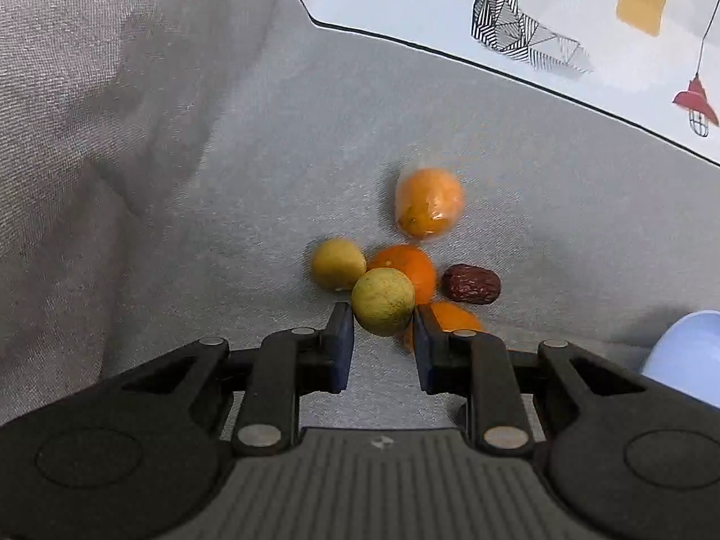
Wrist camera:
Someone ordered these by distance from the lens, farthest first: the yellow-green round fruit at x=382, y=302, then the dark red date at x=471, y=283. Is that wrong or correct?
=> Wrong
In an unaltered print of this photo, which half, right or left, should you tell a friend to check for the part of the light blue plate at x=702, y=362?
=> Right
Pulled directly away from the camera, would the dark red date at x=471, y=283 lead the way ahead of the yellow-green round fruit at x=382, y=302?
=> Yes
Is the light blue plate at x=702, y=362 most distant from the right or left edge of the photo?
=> Left
